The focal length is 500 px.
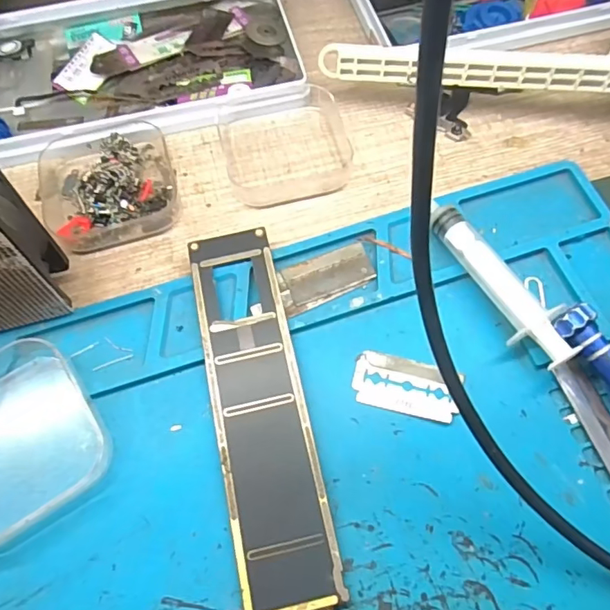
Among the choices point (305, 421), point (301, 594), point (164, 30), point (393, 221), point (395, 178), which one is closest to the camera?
point (301, 594)

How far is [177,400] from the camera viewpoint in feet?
0.673

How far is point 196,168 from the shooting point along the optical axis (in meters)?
0.262

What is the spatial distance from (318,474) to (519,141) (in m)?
0.199

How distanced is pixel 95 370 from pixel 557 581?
0.189 meters

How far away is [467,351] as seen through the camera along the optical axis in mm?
211

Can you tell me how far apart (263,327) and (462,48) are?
7.81 inches

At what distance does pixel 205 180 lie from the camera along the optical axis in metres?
0.259

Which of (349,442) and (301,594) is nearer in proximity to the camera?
(301,594)

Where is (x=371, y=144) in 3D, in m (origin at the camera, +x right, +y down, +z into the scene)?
(0.035, -0.085, 0.266)

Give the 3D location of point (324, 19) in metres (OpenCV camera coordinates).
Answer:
(0.012, -0.175, 0.309)

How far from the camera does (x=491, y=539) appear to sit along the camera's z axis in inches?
7.07

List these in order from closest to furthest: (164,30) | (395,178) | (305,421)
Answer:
(305,421) → (395,178) → (164,30)

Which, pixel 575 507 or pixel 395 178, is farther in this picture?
pixel 395 178

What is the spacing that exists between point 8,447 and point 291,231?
150 mm

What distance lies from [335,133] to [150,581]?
221 millimetres

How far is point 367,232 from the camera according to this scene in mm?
231

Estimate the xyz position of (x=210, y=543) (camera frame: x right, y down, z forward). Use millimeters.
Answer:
(-34, 86, 181)

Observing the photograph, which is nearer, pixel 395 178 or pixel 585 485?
pixel 585 485

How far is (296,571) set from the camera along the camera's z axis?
0.571ft

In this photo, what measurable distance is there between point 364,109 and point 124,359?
0.594 feet

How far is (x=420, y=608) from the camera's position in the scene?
0.560 feet

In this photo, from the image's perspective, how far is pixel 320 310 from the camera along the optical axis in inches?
8.55
